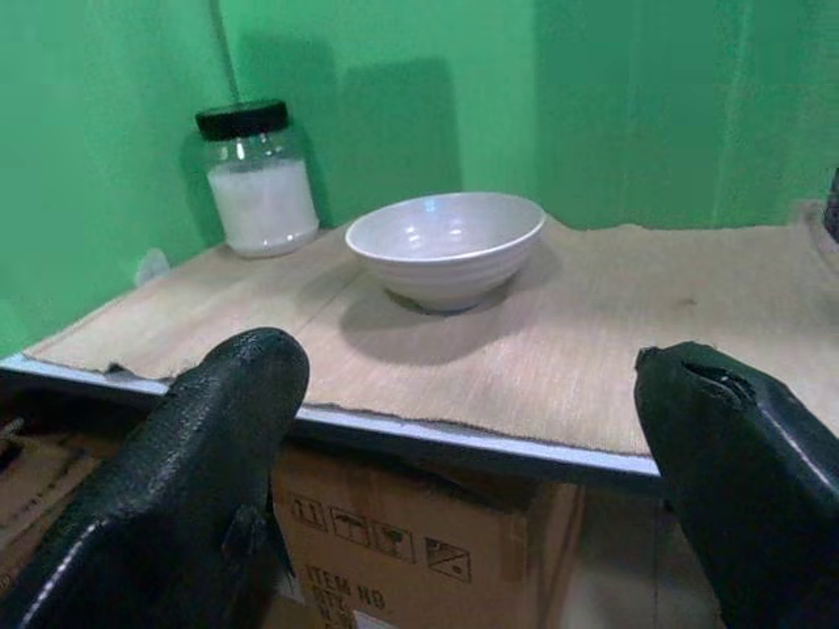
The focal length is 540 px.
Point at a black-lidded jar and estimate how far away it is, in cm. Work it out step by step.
Location: (261, 176)
Edges: (213, 189), (306, 168)
Apparent size = sqrt((306 - 213)^2 + (189 - 168)^2) = 95 px
Physical size: about 9.9 cm
Depth = focal length * physical size / apparent size = 540 * 9.9 / 95 = 56.3 cm
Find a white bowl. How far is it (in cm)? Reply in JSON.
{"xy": [446, 244], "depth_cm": 46.8}
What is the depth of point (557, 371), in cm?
33.4
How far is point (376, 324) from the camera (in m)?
0.41
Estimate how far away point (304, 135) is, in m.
0.60
